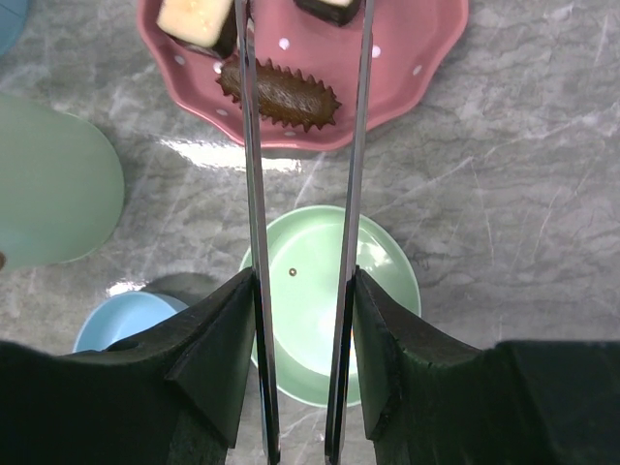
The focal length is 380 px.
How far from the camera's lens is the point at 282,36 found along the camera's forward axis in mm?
235

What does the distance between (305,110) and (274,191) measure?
0.193 ft

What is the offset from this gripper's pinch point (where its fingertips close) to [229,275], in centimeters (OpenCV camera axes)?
(-5.4, 1.2, 10.7)

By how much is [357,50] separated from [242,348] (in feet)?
0.625

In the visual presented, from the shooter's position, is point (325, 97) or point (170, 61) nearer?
point (325, 97)

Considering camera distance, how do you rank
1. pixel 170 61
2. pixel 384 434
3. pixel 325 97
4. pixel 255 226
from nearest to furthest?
pixel 384 434, pixel 255 226, pixel 325 97, pixel 170 61

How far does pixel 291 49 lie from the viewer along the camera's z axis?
0.770 feet

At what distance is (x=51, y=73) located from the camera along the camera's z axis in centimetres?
26.3

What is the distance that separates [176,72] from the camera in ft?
0.767

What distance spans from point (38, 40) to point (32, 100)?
0.041 m

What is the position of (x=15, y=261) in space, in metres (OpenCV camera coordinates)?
(-0.161, 0.016, 0.201)

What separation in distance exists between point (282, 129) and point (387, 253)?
10.0 centimetres

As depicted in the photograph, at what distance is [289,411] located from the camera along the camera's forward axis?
0.840 ft

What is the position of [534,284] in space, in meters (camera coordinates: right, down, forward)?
(0.135, 0.034, 0.235)

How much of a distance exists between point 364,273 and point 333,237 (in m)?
0.100

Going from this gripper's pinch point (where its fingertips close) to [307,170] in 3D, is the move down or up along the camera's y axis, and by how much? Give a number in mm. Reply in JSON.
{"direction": "up", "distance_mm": 57}

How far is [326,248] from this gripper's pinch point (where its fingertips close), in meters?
0.091

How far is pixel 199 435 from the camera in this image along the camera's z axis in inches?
3.10

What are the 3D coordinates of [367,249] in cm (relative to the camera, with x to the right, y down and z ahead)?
(3.0, 1.1, 22.8)

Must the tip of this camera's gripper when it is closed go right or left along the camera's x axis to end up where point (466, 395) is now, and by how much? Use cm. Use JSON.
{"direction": "right", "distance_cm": 2.2}

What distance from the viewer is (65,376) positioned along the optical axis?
1.67 inches

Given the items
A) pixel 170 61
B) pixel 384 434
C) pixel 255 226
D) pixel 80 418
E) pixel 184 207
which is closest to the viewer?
pixel 80 418

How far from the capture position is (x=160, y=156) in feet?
0.843

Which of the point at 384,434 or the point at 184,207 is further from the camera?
the point at 184,207

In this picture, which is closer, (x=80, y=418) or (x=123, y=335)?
(x=80, y=418)

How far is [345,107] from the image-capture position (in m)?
0.233

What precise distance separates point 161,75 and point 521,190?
0.245 metres
